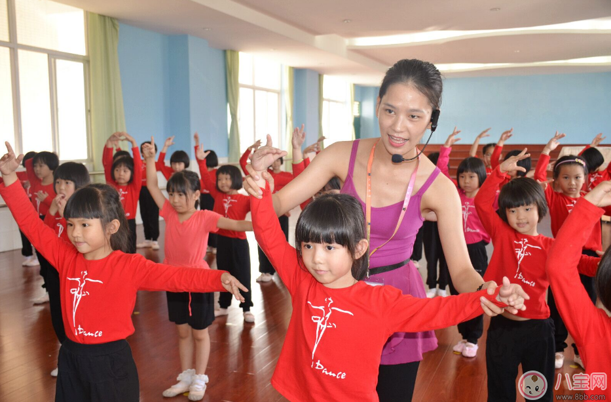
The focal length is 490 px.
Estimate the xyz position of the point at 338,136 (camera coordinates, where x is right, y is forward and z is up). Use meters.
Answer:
(1.14, 17.23, 2.24)

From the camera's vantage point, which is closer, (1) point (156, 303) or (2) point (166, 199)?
(2) point (166, 199)

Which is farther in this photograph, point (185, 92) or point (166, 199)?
point (185, 92)

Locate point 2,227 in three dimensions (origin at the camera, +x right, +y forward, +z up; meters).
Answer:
(-3.74, 6.12, -0.33)

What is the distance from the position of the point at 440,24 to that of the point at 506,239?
787 cm

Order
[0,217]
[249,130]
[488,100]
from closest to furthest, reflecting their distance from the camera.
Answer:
[0,217] < [249,130] < [488,100]

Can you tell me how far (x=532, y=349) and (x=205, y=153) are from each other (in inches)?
130

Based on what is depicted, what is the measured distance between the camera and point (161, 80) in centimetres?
877

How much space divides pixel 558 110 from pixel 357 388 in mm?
17855

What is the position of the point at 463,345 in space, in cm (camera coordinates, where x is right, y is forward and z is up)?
(106, 332, -97)

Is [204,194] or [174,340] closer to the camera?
[174,340]

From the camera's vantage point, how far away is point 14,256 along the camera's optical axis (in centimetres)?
583

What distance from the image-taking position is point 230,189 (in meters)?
4.08

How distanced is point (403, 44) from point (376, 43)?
60 cm

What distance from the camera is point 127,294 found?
71.0 inches

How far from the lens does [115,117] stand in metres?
7.50

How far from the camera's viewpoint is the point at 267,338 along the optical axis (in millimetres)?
3504

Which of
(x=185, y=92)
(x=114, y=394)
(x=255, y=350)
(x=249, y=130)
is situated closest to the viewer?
(x=114, y=394)

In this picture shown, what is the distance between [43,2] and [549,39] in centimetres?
944

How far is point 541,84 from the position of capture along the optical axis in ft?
55.2

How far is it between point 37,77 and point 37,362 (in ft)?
16.6

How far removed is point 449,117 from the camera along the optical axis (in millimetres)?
18312

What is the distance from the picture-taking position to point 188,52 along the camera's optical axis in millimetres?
8750
